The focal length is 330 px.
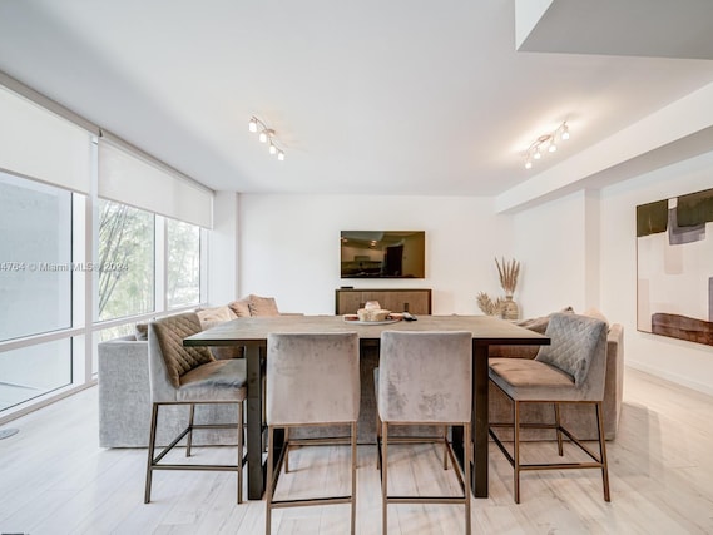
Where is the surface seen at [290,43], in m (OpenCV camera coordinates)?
(-0.40, -1.36, 2.00)

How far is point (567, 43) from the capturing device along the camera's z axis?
1.64 m

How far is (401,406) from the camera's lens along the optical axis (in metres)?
1.54

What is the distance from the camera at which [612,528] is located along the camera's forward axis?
1.52m

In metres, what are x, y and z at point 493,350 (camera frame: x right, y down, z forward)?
(1.06, 0.64, 2.47)

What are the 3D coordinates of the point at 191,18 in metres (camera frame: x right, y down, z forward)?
(-0.90, -1.36, 1.82)

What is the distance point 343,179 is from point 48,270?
358cm

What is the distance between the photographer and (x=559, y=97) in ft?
8.30

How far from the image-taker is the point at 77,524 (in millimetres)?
1644

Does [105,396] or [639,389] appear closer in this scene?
[105,396]

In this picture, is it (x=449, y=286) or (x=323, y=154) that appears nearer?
(x=323, y=154)

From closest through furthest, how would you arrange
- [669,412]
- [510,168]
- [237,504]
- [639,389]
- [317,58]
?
[237,504], [317,58], [669,412], [639,389], [510,168]

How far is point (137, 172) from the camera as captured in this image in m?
4.01

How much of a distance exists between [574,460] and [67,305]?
4.55m

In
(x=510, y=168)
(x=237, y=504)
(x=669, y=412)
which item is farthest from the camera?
(x=510, y=168)

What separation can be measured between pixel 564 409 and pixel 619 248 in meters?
2.88

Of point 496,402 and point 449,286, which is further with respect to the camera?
point 449,286

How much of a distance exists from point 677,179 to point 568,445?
3103 mm

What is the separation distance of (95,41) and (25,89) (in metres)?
1.13

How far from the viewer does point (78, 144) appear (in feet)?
10.7

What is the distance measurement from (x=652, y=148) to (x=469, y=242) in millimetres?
3389

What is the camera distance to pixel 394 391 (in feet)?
5.05

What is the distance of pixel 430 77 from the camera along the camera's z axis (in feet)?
7.61
